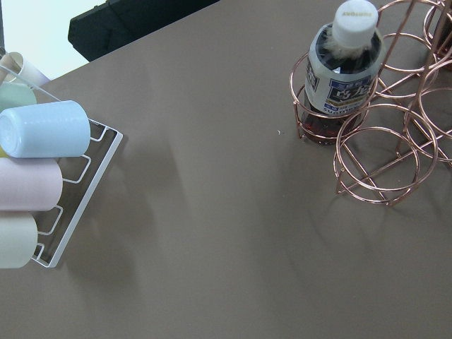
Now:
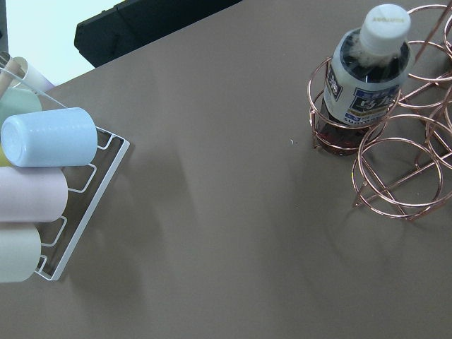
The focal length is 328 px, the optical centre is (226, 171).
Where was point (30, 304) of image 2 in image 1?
[29, 291]
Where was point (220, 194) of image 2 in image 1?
[210, 183]
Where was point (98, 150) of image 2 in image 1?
[92, 141]
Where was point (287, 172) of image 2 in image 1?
[274, 162]
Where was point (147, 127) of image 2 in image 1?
[139, 119]
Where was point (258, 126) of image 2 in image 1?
[246, 117]
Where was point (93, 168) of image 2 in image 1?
[88, 159]
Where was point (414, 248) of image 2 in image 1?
[394, 233]
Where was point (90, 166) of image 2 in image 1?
[85, 157]
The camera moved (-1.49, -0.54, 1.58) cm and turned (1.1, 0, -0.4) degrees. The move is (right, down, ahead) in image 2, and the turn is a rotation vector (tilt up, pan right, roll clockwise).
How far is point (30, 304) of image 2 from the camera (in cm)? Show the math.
In image 1: (29, 291)
Lens distortion: small
Corrected for the turn = (29, 291) rotated by (-1.1, 0, 0.4) degrees = (27, 297)
Parallax in y = 297 − 304 = -7 px, too small to triangulate
Depth ≈ 47.0 cm
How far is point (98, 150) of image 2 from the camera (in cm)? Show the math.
In image 1: (92, 141)
Lens distortion: small
Corrected for the turn = (92, 141) rotated by (-1.1, 0, 0.4) degrees = (92, 146)
Parallax in x = 92 − 98 = -6 px, too small to triangulate
Depth ≈ 51.3 cm
